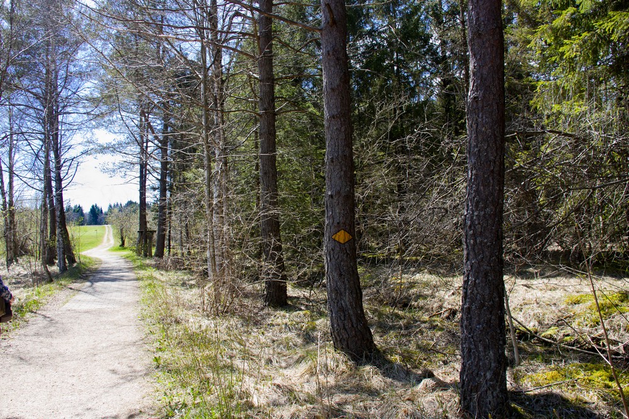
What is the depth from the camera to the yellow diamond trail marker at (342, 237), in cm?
523.8
